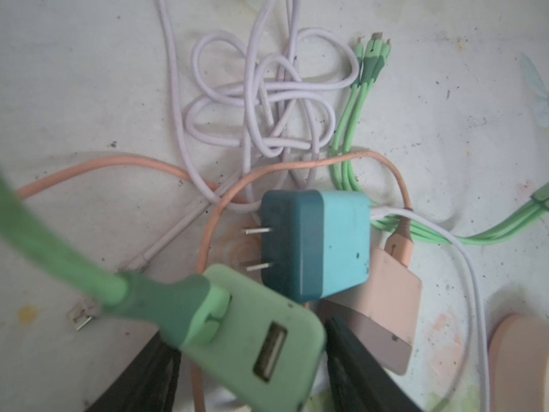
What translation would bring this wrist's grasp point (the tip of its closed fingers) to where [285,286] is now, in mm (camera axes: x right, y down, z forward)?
(13, -19, -3)

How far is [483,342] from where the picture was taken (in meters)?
0.181

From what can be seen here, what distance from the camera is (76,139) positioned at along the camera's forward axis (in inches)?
3.66

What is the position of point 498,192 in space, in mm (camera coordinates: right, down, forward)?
(195, -11, 220)

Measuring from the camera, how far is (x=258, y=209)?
0.385 ft

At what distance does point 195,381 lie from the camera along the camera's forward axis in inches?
3.86

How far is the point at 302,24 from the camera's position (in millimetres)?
155

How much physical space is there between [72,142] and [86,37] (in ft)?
0.162

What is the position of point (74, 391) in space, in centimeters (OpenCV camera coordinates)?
(-7.6, 6.6, 8.4)

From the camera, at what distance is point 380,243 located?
0.512 feet

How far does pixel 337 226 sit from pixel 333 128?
2.96 inches

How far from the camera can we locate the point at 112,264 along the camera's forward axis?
0.093m

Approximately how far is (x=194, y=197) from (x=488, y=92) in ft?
0.967

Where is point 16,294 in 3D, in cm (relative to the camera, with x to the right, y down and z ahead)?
(-9.7, 3.1, 8.0)

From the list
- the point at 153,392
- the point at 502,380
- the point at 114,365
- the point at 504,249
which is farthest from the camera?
the point at 504,249

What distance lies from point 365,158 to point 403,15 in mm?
137

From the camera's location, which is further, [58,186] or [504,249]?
[504,249]

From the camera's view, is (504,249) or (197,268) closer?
(197,268)

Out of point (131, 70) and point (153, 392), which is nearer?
point (153, 392)

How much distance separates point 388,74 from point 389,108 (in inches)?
1.08

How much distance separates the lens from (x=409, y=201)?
16.5 centimetres

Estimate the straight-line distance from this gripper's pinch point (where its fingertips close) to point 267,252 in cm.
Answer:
3.0

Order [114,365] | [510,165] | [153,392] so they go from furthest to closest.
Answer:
[510,165] → [114,365] → [153,392]

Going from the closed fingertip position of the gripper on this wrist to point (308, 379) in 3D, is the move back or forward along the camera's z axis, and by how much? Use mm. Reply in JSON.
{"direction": "back", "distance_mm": 30}

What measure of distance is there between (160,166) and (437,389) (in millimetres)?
208

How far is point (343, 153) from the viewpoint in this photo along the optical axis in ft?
0.487

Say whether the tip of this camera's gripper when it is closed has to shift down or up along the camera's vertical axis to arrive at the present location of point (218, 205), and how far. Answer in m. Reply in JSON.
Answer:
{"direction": "up", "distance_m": 0.048}
